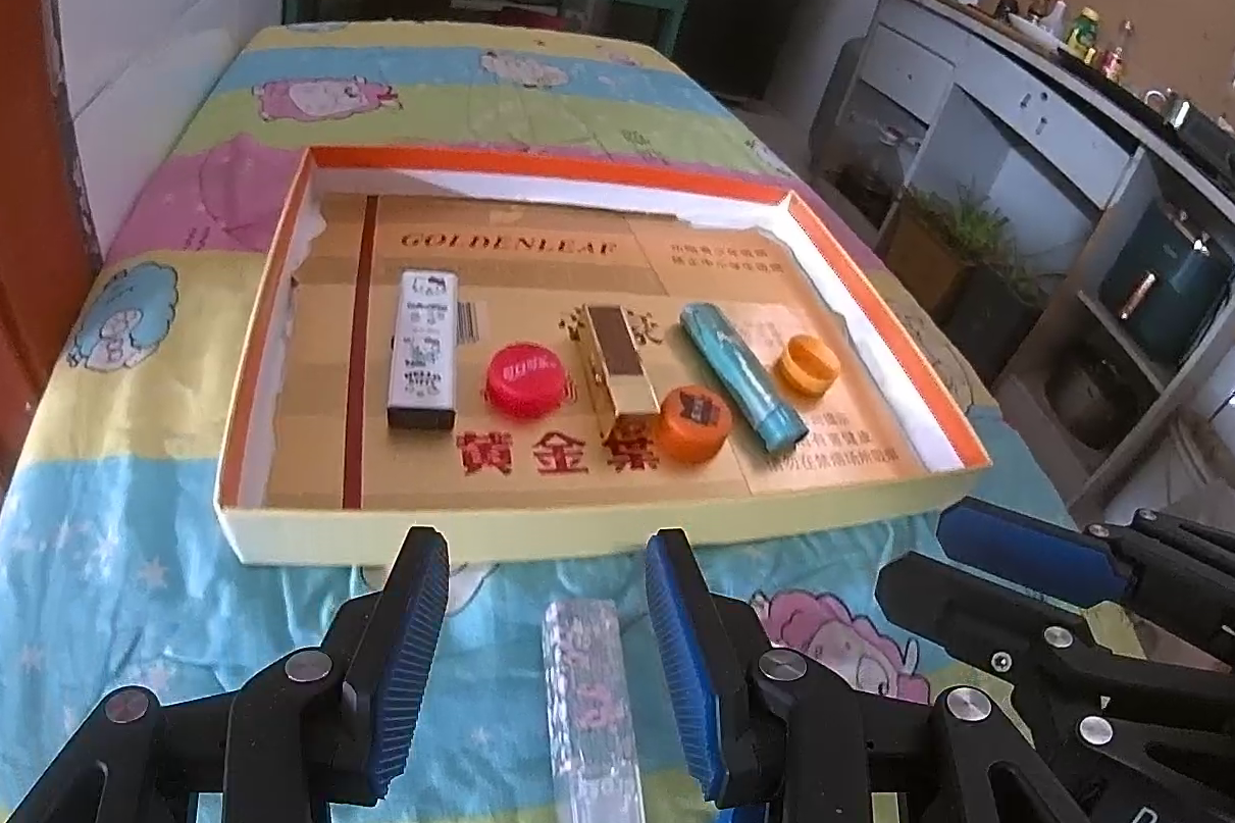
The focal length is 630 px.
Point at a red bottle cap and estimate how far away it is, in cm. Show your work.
Pixel: (525, 379)
Edges: (485, 381), (566, 381)
Span in the image = 566 - 485 = 81 px
True span ≈ 3.1 cm
Distance from the camera = focal length × true span / span in the image = 630 × 3.1 / 81 = 24.1 cm
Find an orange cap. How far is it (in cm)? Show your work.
Pixel: (696, 421)
Edges: (660, 414), (728, 437)
Span in the image = √((728 - 660)² + (437 - 414)²) = 72 px
True span ≈ 2.8 cm
Distance from the camera = focal length × true span / span in the image = 630 × 2.8 / 72 = 24.5 cm
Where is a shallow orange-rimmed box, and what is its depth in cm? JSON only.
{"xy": [384, 481], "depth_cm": 20.8}
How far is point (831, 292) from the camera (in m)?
0.339
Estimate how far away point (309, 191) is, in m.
0.303
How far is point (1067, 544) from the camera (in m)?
0.118
